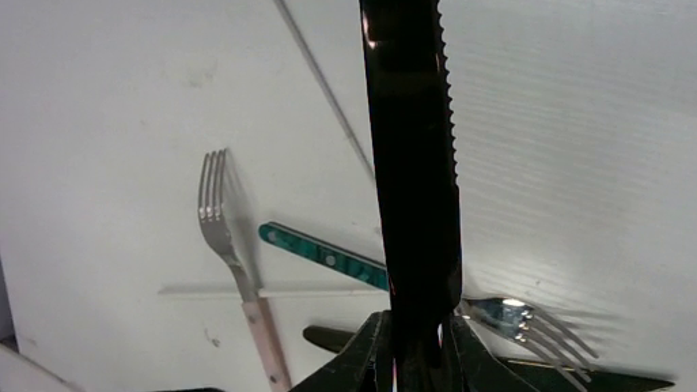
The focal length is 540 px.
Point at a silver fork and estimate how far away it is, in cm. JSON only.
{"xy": [211, 188], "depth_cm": 35.1}
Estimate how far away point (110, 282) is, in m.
0.443
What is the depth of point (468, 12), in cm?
24.3
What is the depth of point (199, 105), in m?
0.336
